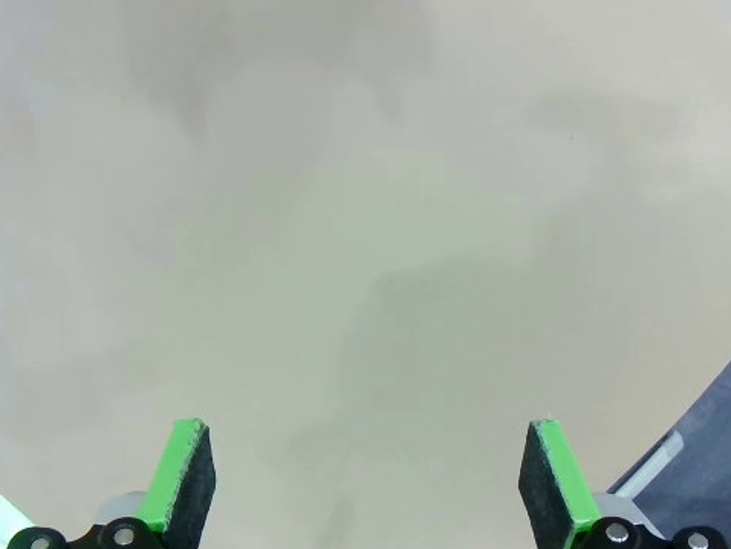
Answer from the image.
depth of the point at 309,349:
28.9 cm.
distance the point at 326,52 to the point at 600,205:
16.9 cm.
estimated depth of the point at 23,407:
27.8 cm.
